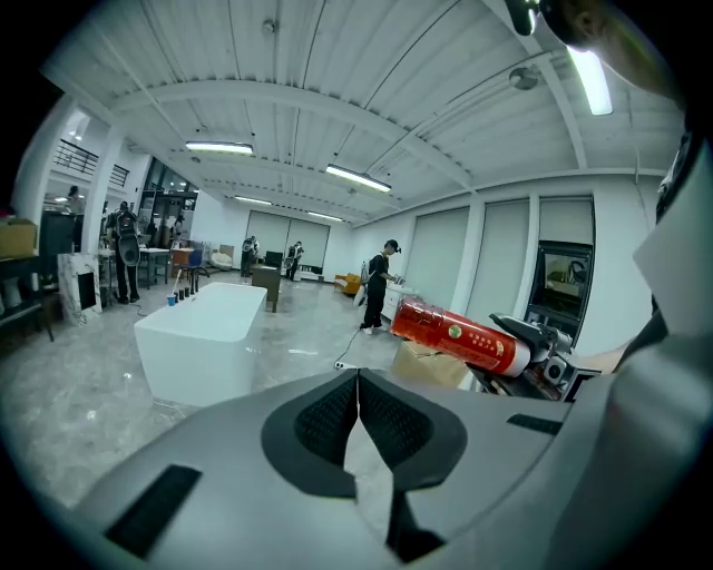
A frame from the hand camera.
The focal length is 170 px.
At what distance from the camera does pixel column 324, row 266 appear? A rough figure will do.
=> 19 feet
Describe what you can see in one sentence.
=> Beyond my dark gripper jaws is a bright, white-walled room with a grey floor, where several people in dark clothes stand among tables and a white counter, and a shiny red container with a white end is close by on the right.
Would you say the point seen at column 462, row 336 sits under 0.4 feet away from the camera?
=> No
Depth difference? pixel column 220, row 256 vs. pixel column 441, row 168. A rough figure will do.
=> 10 feet
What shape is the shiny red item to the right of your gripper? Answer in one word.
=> Cylindrical
